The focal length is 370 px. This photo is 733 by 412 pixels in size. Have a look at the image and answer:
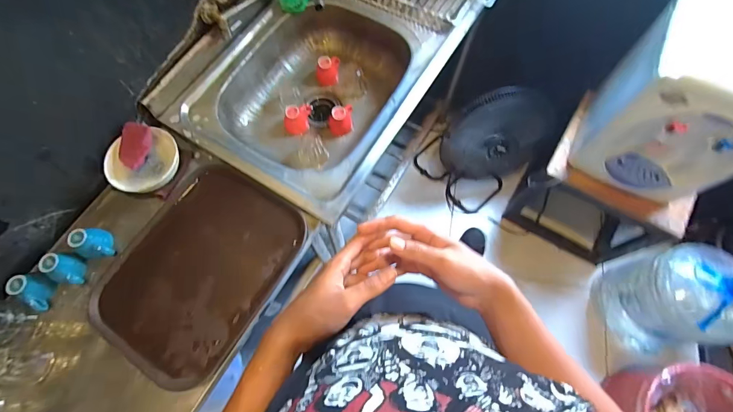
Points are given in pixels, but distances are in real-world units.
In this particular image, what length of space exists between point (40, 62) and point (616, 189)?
1.395 meters

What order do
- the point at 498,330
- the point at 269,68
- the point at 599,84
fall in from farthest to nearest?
1. the point at 599,84
2. the point at 269,68
3. the point at 498,330

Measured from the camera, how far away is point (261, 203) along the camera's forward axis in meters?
0.758

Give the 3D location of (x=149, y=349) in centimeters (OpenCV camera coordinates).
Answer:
(-40.4, 26.6, 67.4)

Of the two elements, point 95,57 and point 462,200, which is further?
point 462,200

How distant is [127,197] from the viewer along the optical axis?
0.785 meters

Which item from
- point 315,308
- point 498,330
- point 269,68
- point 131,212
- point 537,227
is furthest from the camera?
point 537,227

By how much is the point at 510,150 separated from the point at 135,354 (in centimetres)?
120.8

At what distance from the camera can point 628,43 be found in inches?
39.99

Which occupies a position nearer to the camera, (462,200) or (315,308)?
(315,308)

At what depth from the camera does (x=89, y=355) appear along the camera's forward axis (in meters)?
0.690

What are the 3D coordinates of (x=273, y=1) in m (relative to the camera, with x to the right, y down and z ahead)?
(-0.246, -0.539, 0.949)

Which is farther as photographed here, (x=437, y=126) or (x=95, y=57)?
(x=437, y=126)

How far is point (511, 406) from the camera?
0.770 ft

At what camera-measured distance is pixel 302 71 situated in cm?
105.7

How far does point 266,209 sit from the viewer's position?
75.4 cm

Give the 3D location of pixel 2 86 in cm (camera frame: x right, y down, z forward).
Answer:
(-57.6, -18.9, 55.7)

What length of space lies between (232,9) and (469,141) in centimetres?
86.0

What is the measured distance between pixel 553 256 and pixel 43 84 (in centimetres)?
164.0

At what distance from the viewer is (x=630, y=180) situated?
105.8cm

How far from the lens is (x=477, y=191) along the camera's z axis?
5.274 feet

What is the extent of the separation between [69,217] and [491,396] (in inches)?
34.89

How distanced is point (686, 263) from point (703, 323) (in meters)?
0.169
